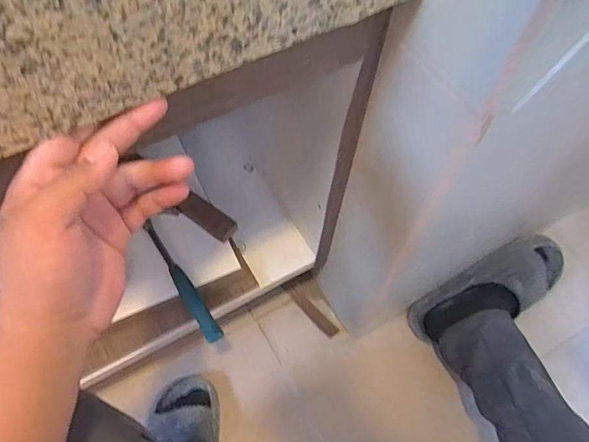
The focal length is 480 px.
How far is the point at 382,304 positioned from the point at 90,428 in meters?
0.607

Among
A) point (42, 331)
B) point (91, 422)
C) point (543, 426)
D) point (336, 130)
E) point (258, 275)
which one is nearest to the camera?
point (42, 331)

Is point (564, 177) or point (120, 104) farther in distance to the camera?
point (564, 177)

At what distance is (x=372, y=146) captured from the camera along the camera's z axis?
530mm

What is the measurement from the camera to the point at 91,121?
0.930 ft

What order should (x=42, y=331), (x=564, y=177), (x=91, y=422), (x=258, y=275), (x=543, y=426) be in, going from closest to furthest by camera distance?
(x=42, y=331) → (x=91, y=422) → (x=543, y=426) → (x=258, y=275) → (x=564, y=177)

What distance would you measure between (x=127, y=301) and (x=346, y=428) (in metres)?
0.424

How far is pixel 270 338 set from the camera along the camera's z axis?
34.22 inches

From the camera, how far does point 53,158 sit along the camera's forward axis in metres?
0.276

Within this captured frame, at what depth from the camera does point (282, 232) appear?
0.803m

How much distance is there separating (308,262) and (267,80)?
442 mm

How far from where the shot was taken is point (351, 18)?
338mm

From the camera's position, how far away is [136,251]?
723mm

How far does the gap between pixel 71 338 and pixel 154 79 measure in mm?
159

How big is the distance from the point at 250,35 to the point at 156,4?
0.226 ft

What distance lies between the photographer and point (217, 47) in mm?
294

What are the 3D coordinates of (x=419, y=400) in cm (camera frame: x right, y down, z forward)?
(21.0, 30.2, 82.9)

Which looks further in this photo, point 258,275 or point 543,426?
point 258,275

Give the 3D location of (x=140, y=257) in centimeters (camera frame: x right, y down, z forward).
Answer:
(-23.5, 5.5, 71.8)

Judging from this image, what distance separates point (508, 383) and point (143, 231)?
0.572 m

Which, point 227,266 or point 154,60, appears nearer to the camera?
point 154,60

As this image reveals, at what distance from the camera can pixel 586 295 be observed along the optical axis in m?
0.931

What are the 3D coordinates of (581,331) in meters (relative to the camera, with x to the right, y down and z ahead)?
(0.530, 0.204, 0.937)
